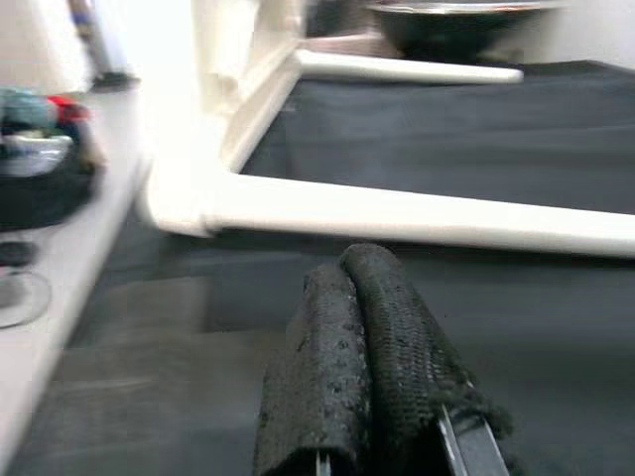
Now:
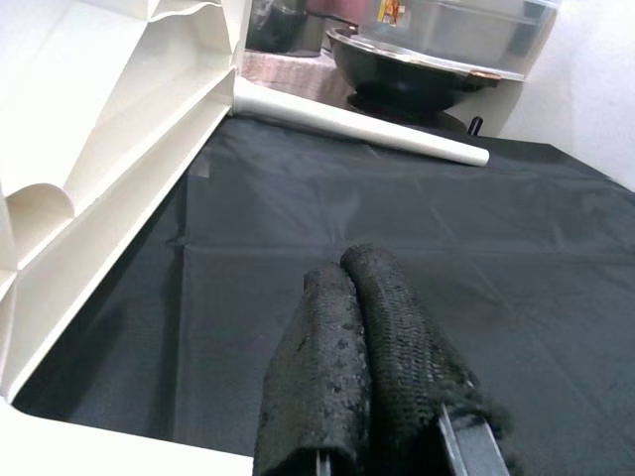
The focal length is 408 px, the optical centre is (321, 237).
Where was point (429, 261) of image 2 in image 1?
[456, 137]
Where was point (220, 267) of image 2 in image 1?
[319, 150]
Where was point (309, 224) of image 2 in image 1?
[371, 128]
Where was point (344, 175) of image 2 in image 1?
[394, 101]
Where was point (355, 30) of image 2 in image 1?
out of view
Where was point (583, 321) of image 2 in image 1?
[571, 154]
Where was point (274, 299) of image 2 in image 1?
[353, 160]
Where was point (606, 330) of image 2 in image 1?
[589, 157]
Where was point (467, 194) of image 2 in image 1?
[494, 100]
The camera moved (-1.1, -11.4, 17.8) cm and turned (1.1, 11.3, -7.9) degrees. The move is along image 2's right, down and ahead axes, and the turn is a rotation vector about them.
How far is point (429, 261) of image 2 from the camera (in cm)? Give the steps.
In image 1: (456, 137)
Lens distortion: small
Corrected for the turn = (456, 137) rotated by (-1.1, -11.3, 7.9) degrees = (382, 163)
Parallax in y = 163 - 261 = -98 px
Pixels from centre = 163 - 237 = -74 px
Depth = (focal length × move down - pixels from centre × move ahead) / parallax = (408 × (-11.4) - (-74) × 17.8) / (-98) = (-4651.2 - (-1317.2)) / (-98) = -3334 / (-98) = 34.0 cm
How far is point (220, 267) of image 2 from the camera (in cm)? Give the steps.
In image 1: (319, 150)
Lens distortion: small
Corrected for the turn = (319, 150) rotated by (-1.1, -11.3, 7.9) degrees = (250, 152)
Parallax in y = 152 - 267 = -115 px
Pixels from centre = 152 - 237 = -85 px
Depth = (focal length × move down - pixels from centre × move ahead) / parallax = (408 × (-11.4) - (-85) × 17.8) / (-115) = (-4651.2 - (-1513)) / (-115) = -3138.2 / (-115) = 27.3 cm
